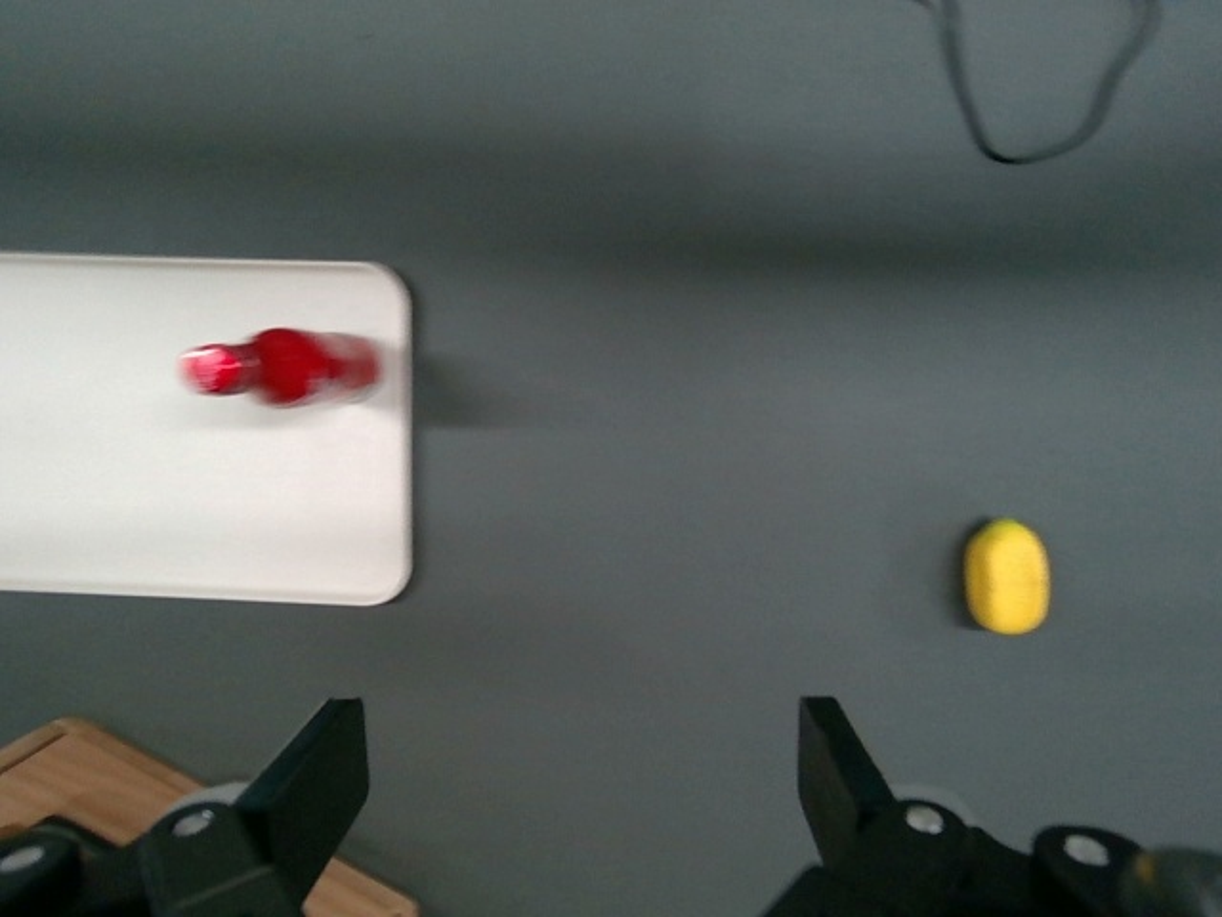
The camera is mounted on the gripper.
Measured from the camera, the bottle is 43.8 cm away.
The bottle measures 4.7 cm across.
